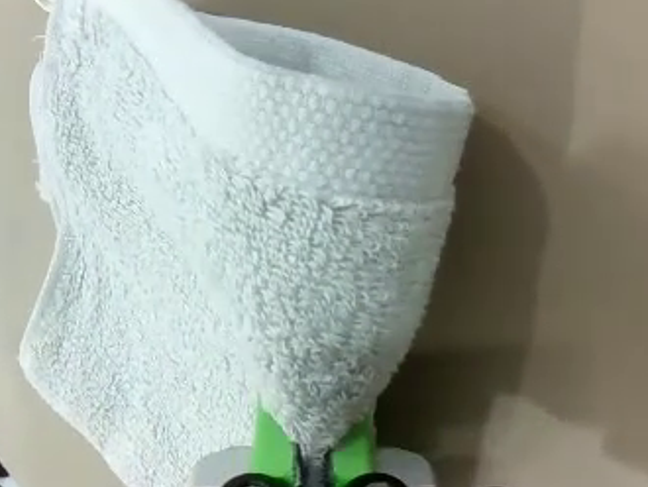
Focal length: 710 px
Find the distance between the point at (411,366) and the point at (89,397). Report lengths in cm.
About 10.9cm
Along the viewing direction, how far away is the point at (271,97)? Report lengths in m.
About 0.112m
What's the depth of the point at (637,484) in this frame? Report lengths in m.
About 0.132m
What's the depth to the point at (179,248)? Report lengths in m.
About 0.170m
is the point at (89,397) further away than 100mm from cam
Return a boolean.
True
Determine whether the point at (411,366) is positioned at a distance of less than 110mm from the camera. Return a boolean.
False
